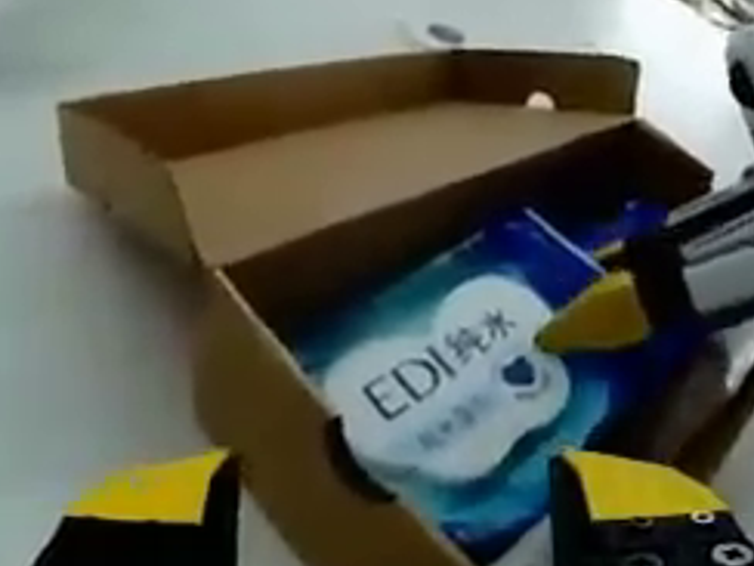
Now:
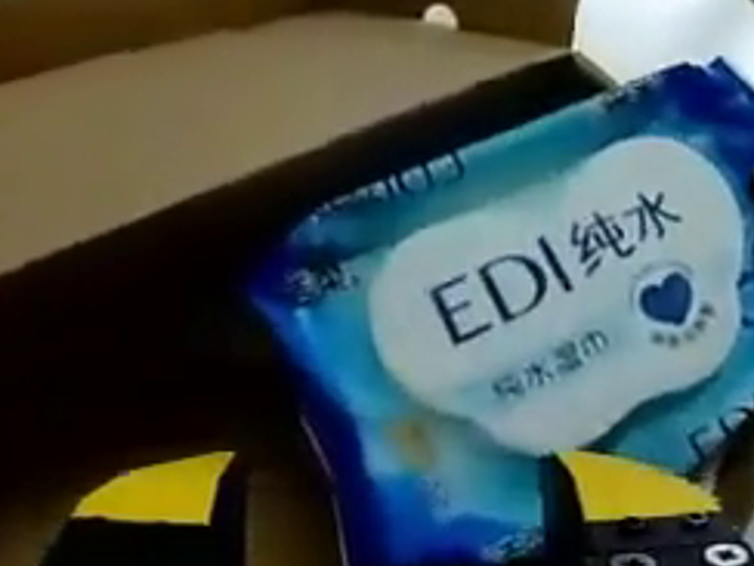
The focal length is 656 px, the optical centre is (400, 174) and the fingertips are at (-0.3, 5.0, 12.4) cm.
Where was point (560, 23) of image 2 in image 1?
[625, 99]
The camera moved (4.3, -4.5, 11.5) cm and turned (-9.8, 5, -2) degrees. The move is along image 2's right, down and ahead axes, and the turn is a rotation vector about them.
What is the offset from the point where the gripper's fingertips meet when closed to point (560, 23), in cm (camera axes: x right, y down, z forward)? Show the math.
Same point in image 1: (625, 99)
Lens distortion: small
With the camera's turn undone = (625, 99) rotated by (9.8, -5, 2) degrees = (573, -7)
Disparity in y = -7 - 23 = -30 px
Pixels from centre = -7 - 174 = -181 px
Depth = (focal length · move down - pixels from centre · move ahead) / disparity = (656 · (-4.5) - (-181) · 11.5) / (-30) = (-2952 - (-2081.5)) / (-30) = -870.5 / (-30) = 29.0 cm
Right of the camera ≈ 7.4 cm
Down from the camera ≈ -7.0 cm
Offset = (right, down, depth) - fingertips = (7.4, -7.0, 29.0) - (-0.3, 5.0, 12.4) = (7.7, -12.0, 16.6) cm
Is that point where the fingertips would close? no
